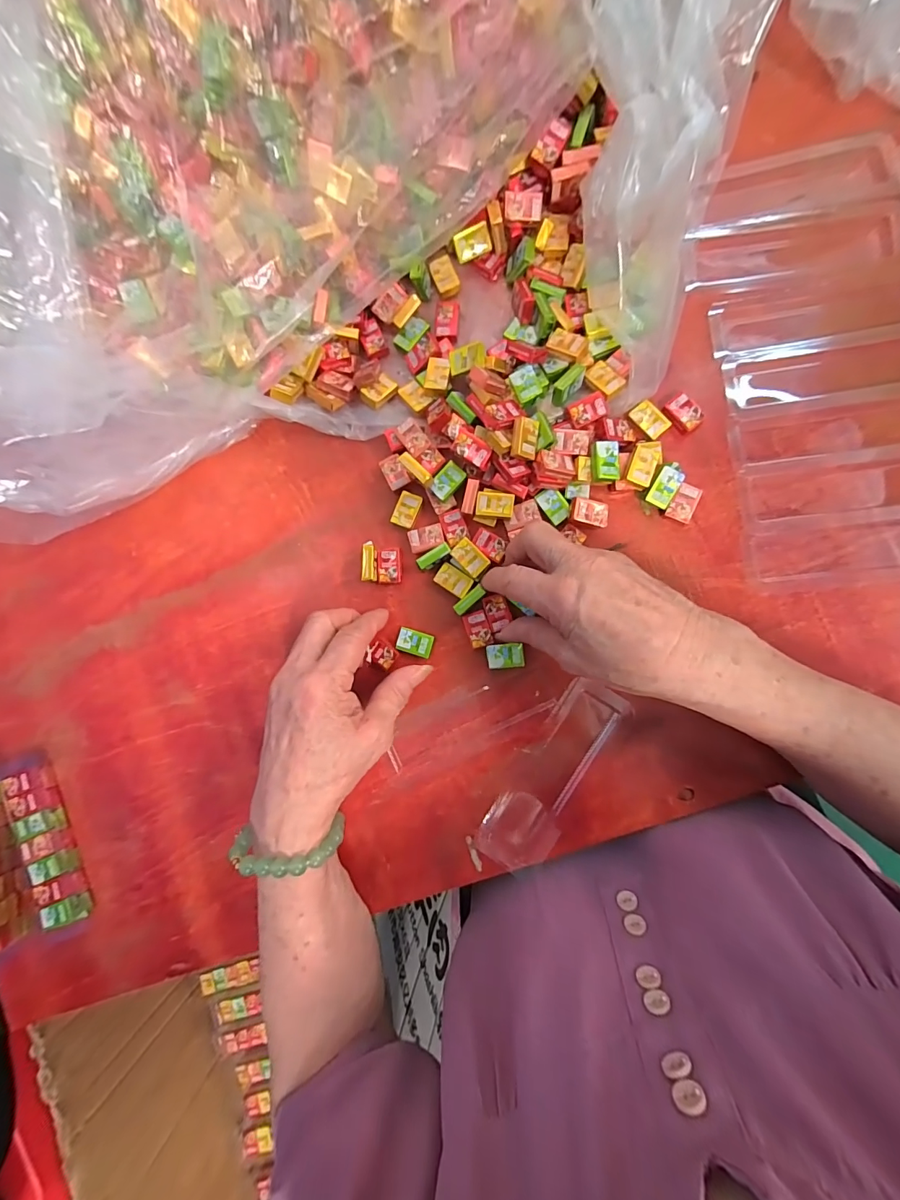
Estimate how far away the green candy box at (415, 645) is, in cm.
31.2
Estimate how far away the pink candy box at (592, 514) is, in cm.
29.7
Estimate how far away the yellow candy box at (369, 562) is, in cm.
31.5
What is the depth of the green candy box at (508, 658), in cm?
30.2
